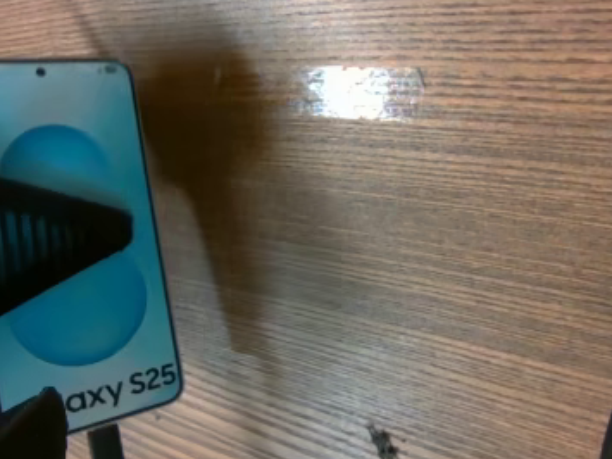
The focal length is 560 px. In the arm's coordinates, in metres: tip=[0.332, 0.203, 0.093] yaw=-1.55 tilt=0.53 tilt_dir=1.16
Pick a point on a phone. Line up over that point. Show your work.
Phone: at (40, 116)
Going straight down, the gripper lands at: (486, 269)
Offset right in the picture ≈ -0.141 m
Offset up in the picture ≈ 0.048 m
Picture right, in the arm's axes = (cos(yaw), sin(yaw)) = (cos(-1.55), sin(-1.55)) = (0.021, -1.000)
Picture up, in the arm's axes = (-sin(yaw), cos(yaw)) = (1.000, 0.021)
Move = offset right × picture right + offset up × picture up = -0.141 × (0.021, -1.000) + 0.048 × (1.000, 0.021) = (0.045, 0.142) m
Goal = tip + move = (0.332, 0.203) + (0.045, 0.142) = (0.377, 0.345) m
Distance to move = √(0.045² + 0.142²) = 0.149 m
Lined up to begin with (within 0.02 m)? 0.149 ≥ 0.02, so no
